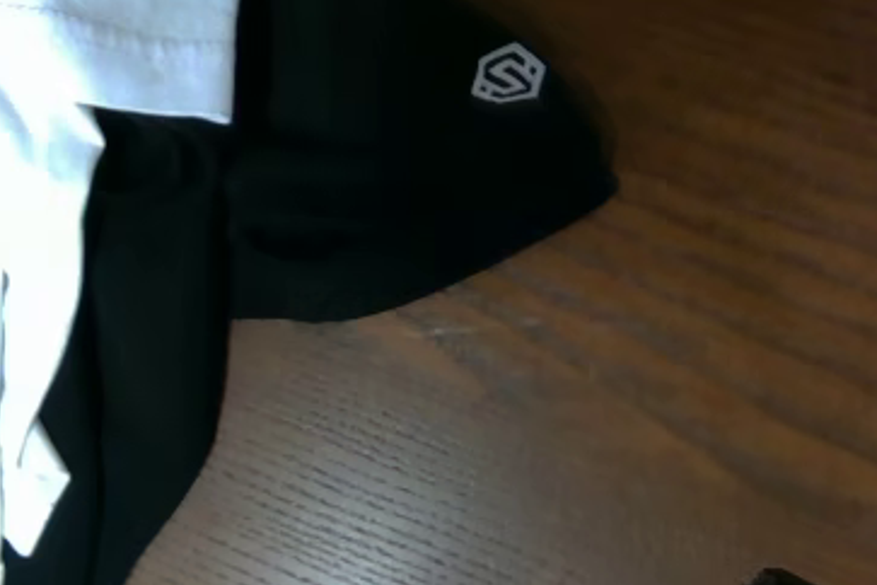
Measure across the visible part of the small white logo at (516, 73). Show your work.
True size ≈ 1.7 cm
Edges: (477, 73), (544, 73)
Apparent size = 544 - 477 = 67 px
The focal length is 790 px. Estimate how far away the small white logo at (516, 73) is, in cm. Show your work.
Distance = focal length · true size / apparent size = 790 · 1.7 / 67 = 20.0 cm
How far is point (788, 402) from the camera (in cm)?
20.8
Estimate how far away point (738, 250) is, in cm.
20.8
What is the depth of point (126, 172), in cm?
21.1
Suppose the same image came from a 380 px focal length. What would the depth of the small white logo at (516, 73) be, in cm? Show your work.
Distance = focal length · true size / apparent size = 380 · 1.7 / 67 = 9.6 cm
